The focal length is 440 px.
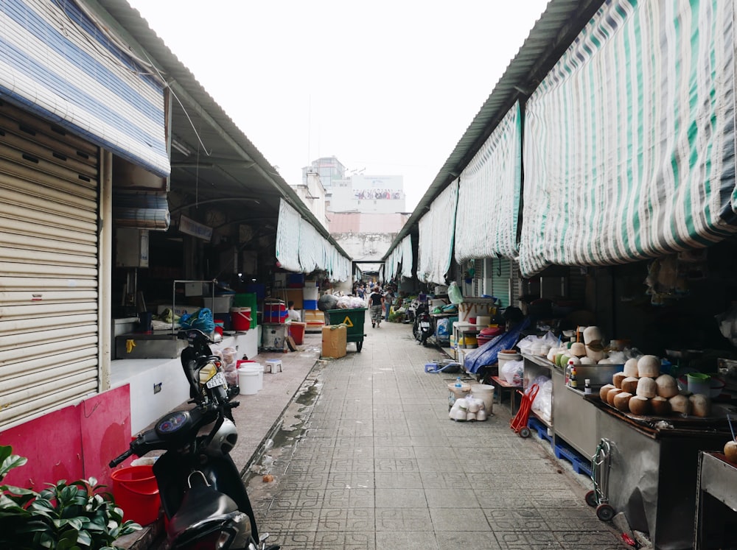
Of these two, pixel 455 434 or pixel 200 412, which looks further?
pixel 455 434

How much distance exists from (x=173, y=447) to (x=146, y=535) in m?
1.07

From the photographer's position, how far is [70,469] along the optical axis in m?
3.39

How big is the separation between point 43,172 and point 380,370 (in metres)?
8.73

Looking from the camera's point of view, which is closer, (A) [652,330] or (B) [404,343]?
(A) [652,330]

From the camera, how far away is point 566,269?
7660 millimetres

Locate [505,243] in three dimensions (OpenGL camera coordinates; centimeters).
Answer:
(180, 42, -583)

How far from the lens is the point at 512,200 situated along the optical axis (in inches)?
223

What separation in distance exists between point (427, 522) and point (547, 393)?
2675 mm

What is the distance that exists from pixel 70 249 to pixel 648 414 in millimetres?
4844

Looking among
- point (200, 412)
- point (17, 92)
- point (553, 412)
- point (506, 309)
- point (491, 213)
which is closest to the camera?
point (17, 92)

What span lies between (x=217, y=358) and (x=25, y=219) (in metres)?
2.28

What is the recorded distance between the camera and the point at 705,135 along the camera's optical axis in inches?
93.8

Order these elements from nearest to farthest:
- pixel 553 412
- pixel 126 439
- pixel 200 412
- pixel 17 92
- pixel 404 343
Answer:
pixel 17 92, pixel 200 412, pixel 126 439, pixel 553 412, pixel 404 343

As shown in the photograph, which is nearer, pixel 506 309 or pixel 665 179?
pixel 665 179

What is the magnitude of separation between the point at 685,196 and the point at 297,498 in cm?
414

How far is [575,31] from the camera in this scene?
4.28 m

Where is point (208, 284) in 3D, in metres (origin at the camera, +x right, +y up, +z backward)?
(-3.98, -0.24, -11.11)

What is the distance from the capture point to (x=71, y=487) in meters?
2.55

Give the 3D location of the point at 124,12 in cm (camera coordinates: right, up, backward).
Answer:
(-194, 208, -353)

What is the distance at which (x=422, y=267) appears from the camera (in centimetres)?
1394

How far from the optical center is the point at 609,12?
3371 mm

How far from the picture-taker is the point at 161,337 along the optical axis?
6.65 meters
